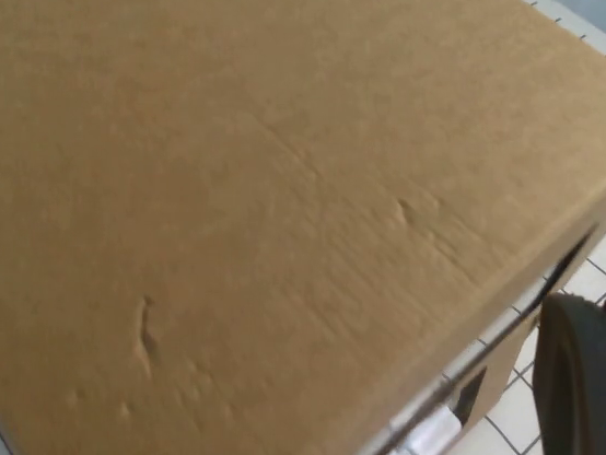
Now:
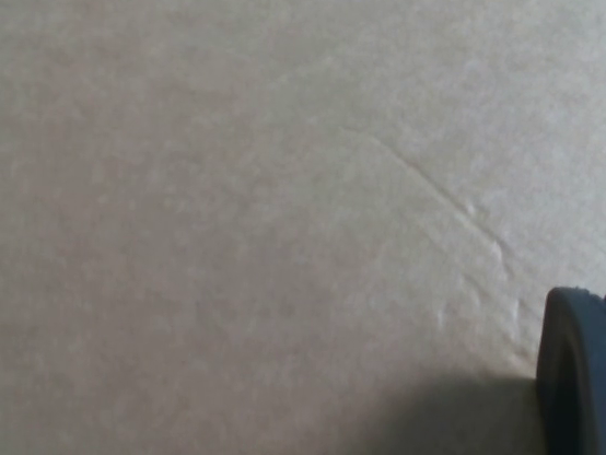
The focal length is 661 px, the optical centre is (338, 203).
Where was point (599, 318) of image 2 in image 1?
on the gripper
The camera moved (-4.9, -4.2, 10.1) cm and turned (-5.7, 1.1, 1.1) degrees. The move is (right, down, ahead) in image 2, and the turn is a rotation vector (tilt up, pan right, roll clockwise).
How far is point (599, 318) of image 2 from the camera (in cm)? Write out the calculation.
In image 1: it moves with the camera, so can't triangulate
Estimated depth ≈ 8.8 cm
